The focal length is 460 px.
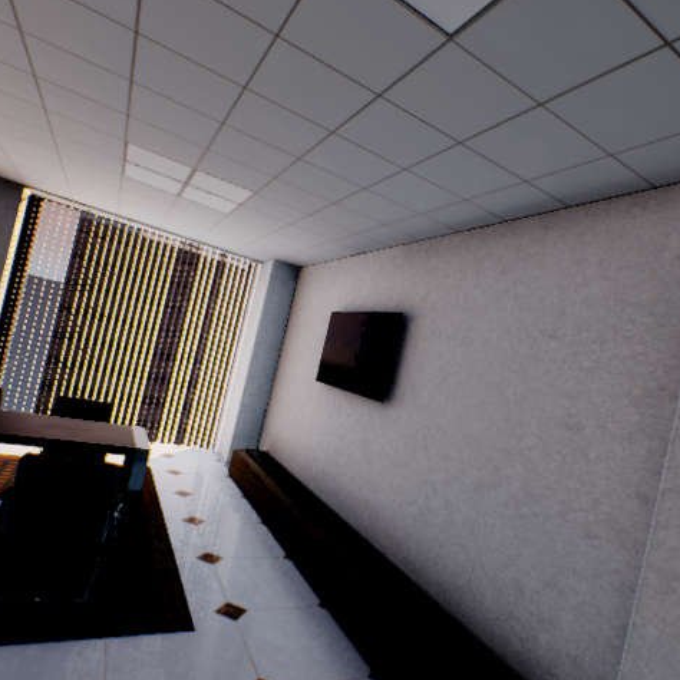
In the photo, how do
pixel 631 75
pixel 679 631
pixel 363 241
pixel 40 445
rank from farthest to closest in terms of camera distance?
pixel 363 241 → pixel 40 445 → pixel 631 75 → pixel 679 631

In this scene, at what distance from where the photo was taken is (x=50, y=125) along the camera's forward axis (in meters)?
3.58

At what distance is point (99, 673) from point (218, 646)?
0.63 metres

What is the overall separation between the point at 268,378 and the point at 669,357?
5297 millimetres

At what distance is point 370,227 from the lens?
4.10 metres

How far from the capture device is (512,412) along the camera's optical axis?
2.78 metres

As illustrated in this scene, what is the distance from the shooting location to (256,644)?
2704 mm

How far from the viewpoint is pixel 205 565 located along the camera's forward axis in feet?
11.6

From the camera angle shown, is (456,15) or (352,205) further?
(352,205)

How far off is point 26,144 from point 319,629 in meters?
4.59

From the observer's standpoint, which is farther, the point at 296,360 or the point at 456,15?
the point at 296,360

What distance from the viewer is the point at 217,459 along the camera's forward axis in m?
6.71

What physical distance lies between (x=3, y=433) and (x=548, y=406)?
12.0 feet

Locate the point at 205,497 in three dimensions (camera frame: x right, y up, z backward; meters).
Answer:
(-1.48, -1.74, -5.06)

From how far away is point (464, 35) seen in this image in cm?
167

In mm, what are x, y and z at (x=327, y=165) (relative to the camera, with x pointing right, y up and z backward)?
(-75, 1128, -3055)

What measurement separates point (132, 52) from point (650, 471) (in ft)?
10.3

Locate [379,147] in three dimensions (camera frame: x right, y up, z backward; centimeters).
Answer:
(23, 108, -263)

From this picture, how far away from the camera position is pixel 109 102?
2.95 metres

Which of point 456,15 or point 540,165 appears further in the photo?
point 540,165

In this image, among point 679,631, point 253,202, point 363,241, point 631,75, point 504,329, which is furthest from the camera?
point 363,241

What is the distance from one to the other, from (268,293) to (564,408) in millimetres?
4826

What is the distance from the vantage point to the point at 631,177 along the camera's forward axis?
2.28m
